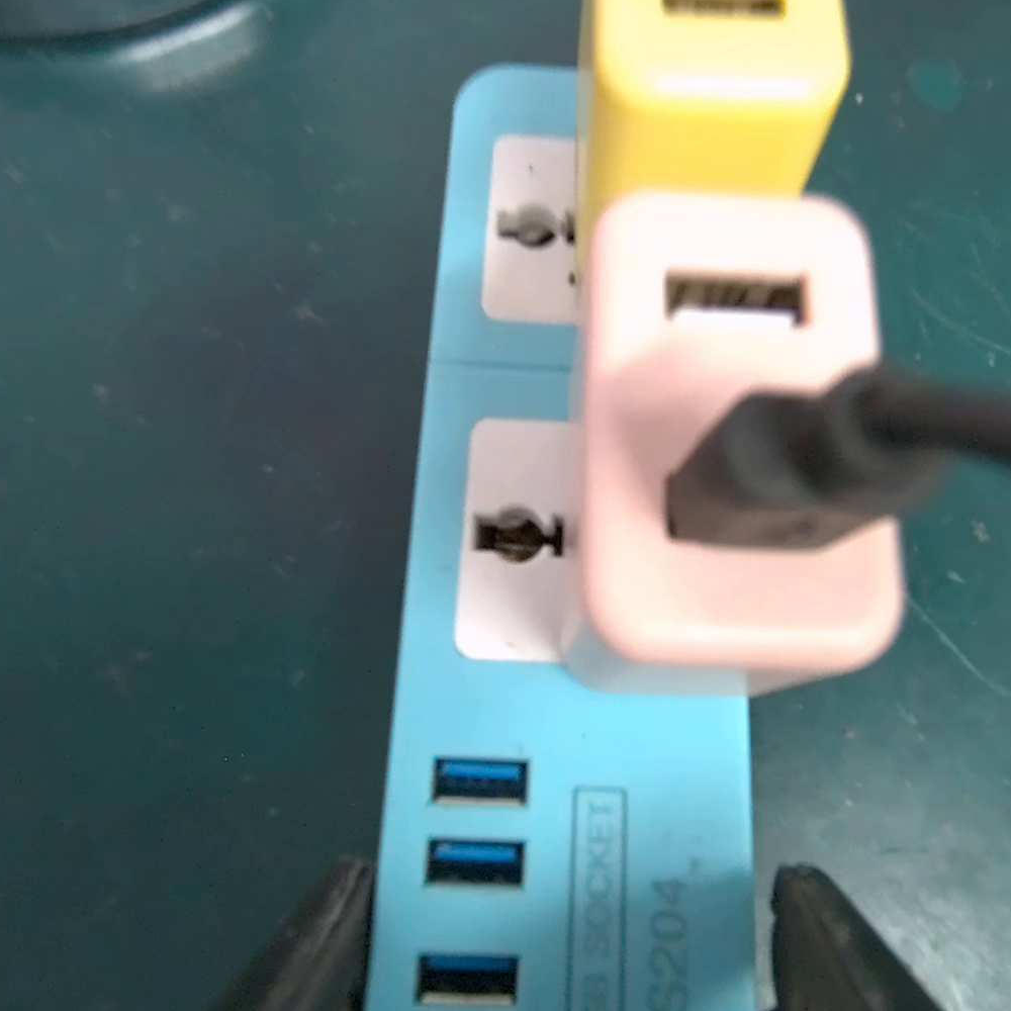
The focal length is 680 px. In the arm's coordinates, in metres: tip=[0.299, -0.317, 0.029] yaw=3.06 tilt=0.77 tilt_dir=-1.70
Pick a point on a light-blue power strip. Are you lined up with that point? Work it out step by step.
Light-blue power strip: pixel (559, 969)
Spot straight below the gripper: (582, 908)
Offset right in the picture ≈ -0.003 m
Offset up in the picture ≈ -0.003 m
Picture right, in the arm's axes = (cos(yaw), sin(yaw)) = (cos(3.06), sin(3.06)) = (-0.997, 0.082)
Picture up, in the arm's axes = (-sin(yaw), cos(yaw)) = (-0.082, -0.997)
Move = offset right · picture right + offset up · picture up = -0.003 · (-0.997, 0.082) + (-0.003) · (-0.082, -0.997) = (0.003, 0.003) m
Target = tip + move = (0.299, -0.317) + (0.003, 0.003) = (0.302, -0.314) m
Length of the move = √(0.003² + 0.003²) = 0.004 m
Lined up (within 0.02 m)? 0.004 < 0.02, so yes
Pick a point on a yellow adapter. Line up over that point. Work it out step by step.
Yellow adapter: pixel (714, 67)
Spot straight below the gripper: (582, 908)
Offset right in the picture ≈ 0.010 m
Offset up in the picture ≈ 0.076 m
Picture right, in the arm's axes = (cos(yaw), sin(yaw)) = (cos(3.06), sin(3.06)) = (-0.997, 0.082)
Picture up, in the arm's axes = (-sin(yaw), cos(yaw)) = (-0.082, -0.997)
Move = offset right · picture right + offset up · picture up = 0.010 · (-0.997, 0.082) + 0.076 · (-0.082, -0.997) = (-0.016, -0.075) m
Target = tip + move = (0.299, -0.317) + (-0.016, -0.075) = (0.283, -0.392) m
Length of the move = √((-0.016)² + (-0.075)²) = 0.077 m
Lined up before the move (within 0.02 m)? 0.077 ≥ 0.02, so no
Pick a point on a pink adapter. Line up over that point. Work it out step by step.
Pink adapter: pixel (727, 298)
Spot straight below the gripper: (582, 908)
Offset right in the picture ≈ 0.013 m
Offset up in the picture ≈ 0.059 m
Picture right, in the arm's axes = (cos(yaw), sin(yaw)) = (cos(3.06), sin(3.06)) = (-0.997, 0.082)
Picture up, in the arm's axes = (-sin(yaw), cos(yaw)) = (-0.082, -0.997)
Move = offset right · picture right + offset up · picture up = 0.013 · (-0.997, 0.082) + 0.059 · (-0.082, -0.997) = (-0.018, -0.058) m
Target = tip + move = (0.299, -0.317) + (-0.018, -0.058) = (0.281, -0.375) m
Length of the move = √((-0.018)² + (-0.058)²) = 0.061 m
Lined up before the move (within 0.02 m)? 0.061 ≥ 0.02, so no
